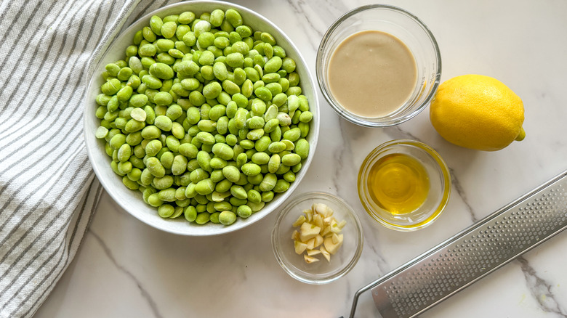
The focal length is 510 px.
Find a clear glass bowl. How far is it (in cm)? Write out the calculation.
Position in the image: (401, 32)
Endpoints: (333, 25), (435, 90)
Apparent size = sqrt((435 - 333)^2 + (90 - 25)^2) = 121 px
Real size ≈ 10.5 cm
Distance = focal length * real size / apparent size = 510 * 10.5 / 121 = 44.3 cm
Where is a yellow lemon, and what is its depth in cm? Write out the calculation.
Position in the image: (477, 112)
Endpoints: (431, 102), (522, 123)
Apparent size = sqrt((522 - 431)^2 + (123 - 102)^2) = 93 px
Real size ≈ 7.7 cm
Distance = focal length * real size / apparent size = 510 * 7.7 / 93 = 42.2 cm
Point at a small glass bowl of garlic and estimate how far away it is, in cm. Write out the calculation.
Position in the image: (317, 237)
Endpoints: (314, 192), (320, 283)
Apparent size = sqrt((320 - 314)^2 + (283 - 192)^2) = 91 px
Real size ≈ 8.3 cm
Distance = focal length * real size / apparent size = 510 * 8.3 / 91 = 46.5 cm
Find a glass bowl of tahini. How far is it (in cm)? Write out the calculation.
Position in the image: (378, 65)
Endpoints: (317, 71), (440, 61)
Apparent size = sqrt((440 - 317)^2 + (71 - 61)^2) = 123 px
Real size ≈ 10.5 cm
Distance = focal length * real size / apparent size = 510 * 10.5 / 123 = 43.5 cm
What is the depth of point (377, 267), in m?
0.467
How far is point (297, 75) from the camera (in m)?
0.420
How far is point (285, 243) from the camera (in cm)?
46.6
